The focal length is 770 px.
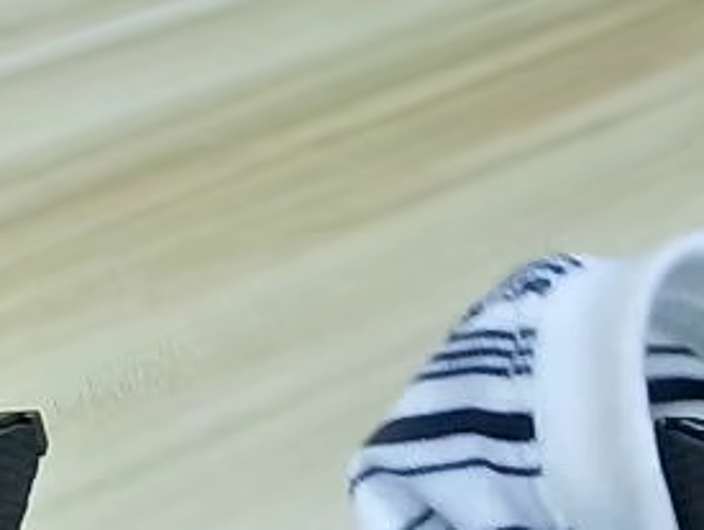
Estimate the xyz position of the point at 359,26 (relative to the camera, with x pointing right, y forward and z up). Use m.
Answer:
(0.003, 0.257, 0.072)

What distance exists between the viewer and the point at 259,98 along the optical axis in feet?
0.77

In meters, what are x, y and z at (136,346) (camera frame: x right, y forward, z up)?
(-0.047, 0.169, -0.018)

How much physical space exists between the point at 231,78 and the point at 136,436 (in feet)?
0.42

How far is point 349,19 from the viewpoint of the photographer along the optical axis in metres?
0.26

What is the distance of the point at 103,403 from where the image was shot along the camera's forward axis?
158 millimetres

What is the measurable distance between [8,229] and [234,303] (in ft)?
0.23

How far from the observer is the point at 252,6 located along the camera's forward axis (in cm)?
27.6

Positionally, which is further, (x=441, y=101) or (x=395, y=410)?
(x=441, y=101)

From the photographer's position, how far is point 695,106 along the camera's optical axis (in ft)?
0.68

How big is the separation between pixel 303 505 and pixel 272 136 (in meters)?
0.12

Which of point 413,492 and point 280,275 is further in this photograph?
point 280,275

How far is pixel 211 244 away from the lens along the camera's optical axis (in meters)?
0.19

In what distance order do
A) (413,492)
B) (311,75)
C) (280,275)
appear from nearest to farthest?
(413,492), (280,275), (311,75)

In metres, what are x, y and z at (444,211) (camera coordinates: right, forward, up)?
(0.022, 0.189, 0.012)

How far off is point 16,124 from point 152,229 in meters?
0.07

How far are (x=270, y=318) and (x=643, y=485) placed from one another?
9.9 centimetres

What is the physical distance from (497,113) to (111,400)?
0.13 meters

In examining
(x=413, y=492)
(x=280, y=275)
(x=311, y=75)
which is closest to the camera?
(x=413, y=492)

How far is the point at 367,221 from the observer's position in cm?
19.0

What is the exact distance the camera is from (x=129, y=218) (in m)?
0.20

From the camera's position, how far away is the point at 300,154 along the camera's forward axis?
21.3cm

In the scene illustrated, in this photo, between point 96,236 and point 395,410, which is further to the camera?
point 96,236
